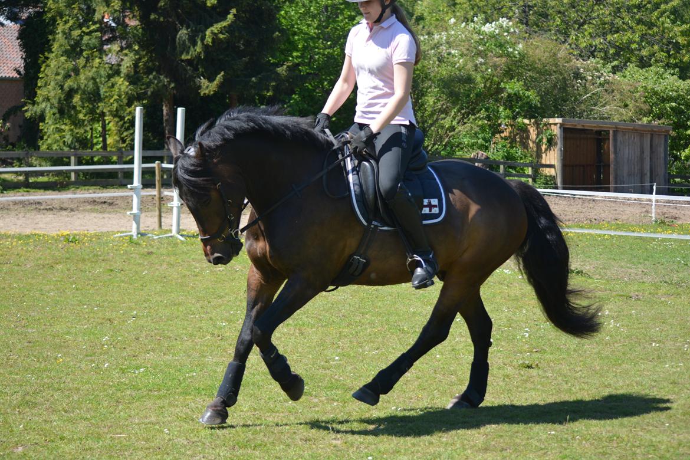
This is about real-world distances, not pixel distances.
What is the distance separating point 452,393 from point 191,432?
8.10 ft

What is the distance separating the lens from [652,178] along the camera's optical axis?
33.1 m

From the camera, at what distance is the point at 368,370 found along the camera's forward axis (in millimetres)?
7535

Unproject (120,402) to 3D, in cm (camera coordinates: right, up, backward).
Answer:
(-187, -143, -641)

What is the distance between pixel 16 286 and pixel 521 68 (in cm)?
2742

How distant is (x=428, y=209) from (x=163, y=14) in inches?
1004

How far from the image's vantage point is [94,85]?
30.1m

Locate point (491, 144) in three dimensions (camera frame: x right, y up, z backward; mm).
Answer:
(6302, 3690, -33188)

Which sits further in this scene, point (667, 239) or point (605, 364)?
point (667, 239)

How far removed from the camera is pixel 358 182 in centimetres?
611

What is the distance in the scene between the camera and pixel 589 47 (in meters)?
46.4

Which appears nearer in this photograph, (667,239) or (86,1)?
(667,239)

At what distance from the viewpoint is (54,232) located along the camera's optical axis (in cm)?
1753

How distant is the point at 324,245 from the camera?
597 cm

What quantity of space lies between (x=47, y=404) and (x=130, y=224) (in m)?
13.2

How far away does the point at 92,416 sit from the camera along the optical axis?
601cm

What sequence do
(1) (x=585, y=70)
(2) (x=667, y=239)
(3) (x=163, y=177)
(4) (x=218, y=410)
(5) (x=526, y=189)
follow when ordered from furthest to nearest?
(1) (x=585, y=70)
(3) (x=163, y=177)
(2) (x=667, y=239)
(5) (x=526, y=189)
(4) (x=218, y=410)

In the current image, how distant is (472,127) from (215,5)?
38.5 feet

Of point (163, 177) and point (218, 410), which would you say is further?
point (163, 177)

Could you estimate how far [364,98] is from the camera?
6.25 metres

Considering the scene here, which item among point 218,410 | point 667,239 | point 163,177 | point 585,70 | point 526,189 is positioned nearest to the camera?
point 218,410

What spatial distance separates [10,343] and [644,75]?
121 feet

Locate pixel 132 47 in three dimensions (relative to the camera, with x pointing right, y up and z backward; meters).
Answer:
(-8.18, 7.04, -29.77)
